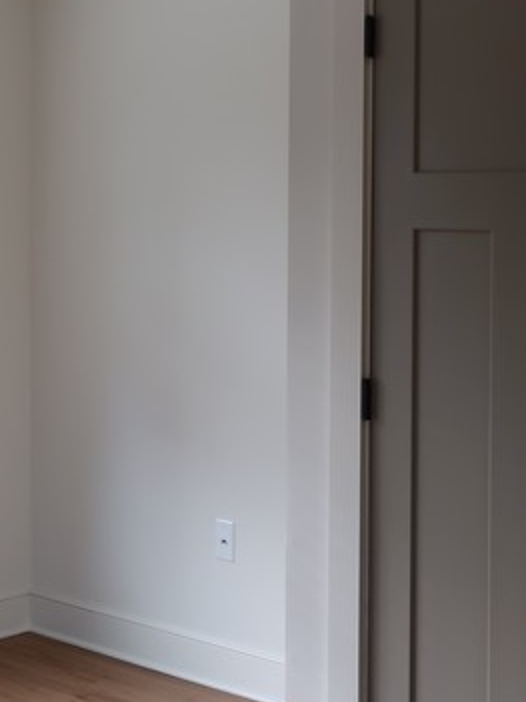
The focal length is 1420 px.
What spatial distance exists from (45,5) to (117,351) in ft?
4.08

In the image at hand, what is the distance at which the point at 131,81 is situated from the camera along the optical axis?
464 centimetres

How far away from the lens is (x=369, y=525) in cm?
325

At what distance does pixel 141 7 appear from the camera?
4582 mm

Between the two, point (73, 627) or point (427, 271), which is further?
point (73, 627)

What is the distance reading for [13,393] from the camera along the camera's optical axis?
5060 mm

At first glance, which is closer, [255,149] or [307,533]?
[307,533]

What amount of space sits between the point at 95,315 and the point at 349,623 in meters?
1.90

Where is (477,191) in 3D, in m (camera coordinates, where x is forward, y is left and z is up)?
(3.00, -0.45, 0.34)

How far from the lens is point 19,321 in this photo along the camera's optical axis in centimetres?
505

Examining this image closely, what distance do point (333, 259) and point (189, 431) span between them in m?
1.47

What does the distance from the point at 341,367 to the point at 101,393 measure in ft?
5.81

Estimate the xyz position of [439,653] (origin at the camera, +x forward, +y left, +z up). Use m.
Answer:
(3.16, -0.38, -0.65)

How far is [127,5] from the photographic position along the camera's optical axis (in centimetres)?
462

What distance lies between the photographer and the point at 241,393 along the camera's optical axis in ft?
14.5

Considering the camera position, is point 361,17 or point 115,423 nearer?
point 361,17

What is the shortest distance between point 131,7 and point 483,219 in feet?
6.68

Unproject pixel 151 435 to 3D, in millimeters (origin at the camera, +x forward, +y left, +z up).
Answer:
(4710, 367, -272)

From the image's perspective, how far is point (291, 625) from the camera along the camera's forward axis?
343 centimetres

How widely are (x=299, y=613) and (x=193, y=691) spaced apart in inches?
49.3

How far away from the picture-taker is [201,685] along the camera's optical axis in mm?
4593
